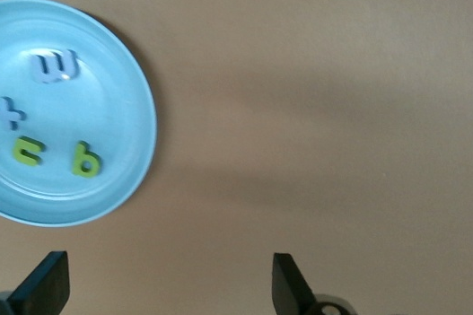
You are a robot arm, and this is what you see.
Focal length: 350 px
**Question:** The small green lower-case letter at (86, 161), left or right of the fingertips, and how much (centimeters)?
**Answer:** Roughly 8.9 cm left.

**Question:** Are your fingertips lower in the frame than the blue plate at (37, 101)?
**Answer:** Yes.

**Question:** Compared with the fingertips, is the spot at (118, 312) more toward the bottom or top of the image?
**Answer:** The spot at (118, 312) is nearer the bottom of the image than the fingertips.

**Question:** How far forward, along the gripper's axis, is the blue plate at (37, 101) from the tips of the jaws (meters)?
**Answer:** Estimated 0.152 m.

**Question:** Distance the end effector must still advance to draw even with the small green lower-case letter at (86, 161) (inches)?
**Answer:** 6.4 in from the fingertips.

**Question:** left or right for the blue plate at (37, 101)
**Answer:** Looks like left.

